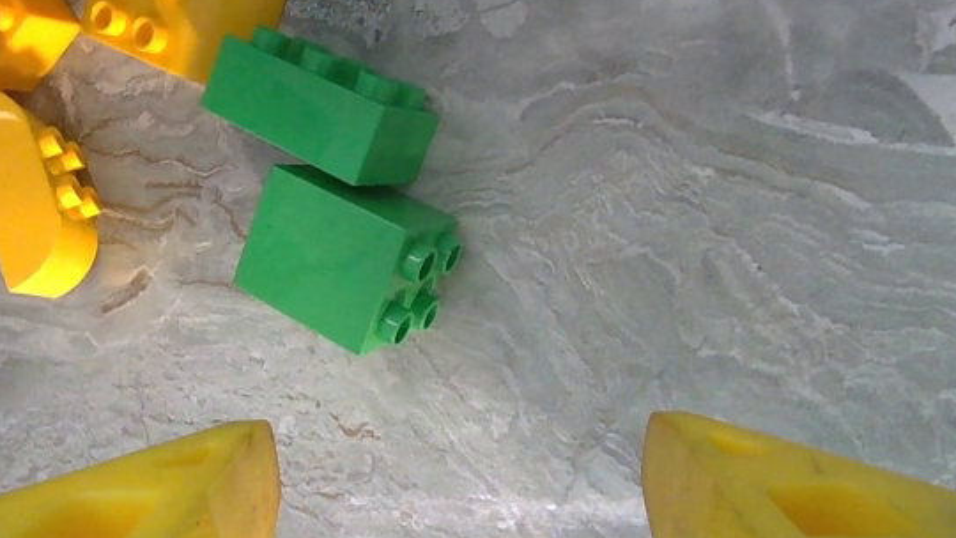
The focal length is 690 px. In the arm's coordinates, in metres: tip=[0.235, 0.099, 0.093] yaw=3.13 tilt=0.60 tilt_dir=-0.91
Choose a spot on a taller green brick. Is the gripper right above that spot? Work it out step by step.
Taller green brick: pixel (349, 253)
Going straight down, the gripper lands at: (588, 338)
Gap right in the image: about -0.046 m
Gap up in the image: about 0.022 m
Image right, in the arm's axes = (cos(yaw), sin(yaw)) = (cos(3.13), sin(3.13)) = (-1.000, 0.012)
Image up, in the arm's axes = (-sin(yaw), cos(yaw)) = (-0.012, -1.000)
Move = gap right * image right + gap up * image up = -0.046 * (-1.000, 0.012) + 0.022 * (-0.012, -1.000) = (0.046, -0.023) m
New position = tip + move = (0.235, 0.099) + (0.046, -0.023) = (0.281, 0.076) m
Distance to move = sqrt(0.046^2 + (-0.023)^2) = 0.051 m
Lined up (within 0.02 m)? 0.051 >= 0.02, so no
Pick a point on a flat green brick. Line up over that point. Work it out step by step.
Flat green brick: pixel (317, 105)
Going straight down, the gripper lands at: (588, 338)
Gap right in the image: about -0.054 m
Gap up in the image: about 0.056 m
Image right, in the arm's axes = (cos(yaw), sin(yaw)) = (cos(3.13), sin(3.13)) = (-1.000, 0.012)
Image up, in the arm's axes = (-sin(yaw), cos(yaw)) = (-0.012, -1.000)
Move = gap right * image right + gap up * image up = -0.054 * (-1.000, 0.012) + 0.056 * (-0.012, -1.000) = (0.053, -0.057) m
New position = tip + move = (0.235, 0.099) + (0.053, -0.057) = (0.288, 0.042) m
Distance to move = sqrt(0.053^2 + (-0.057)^2) = 0.078 m
Lined up already (within 0.02 m)? 0.078 >= 0.02, so no
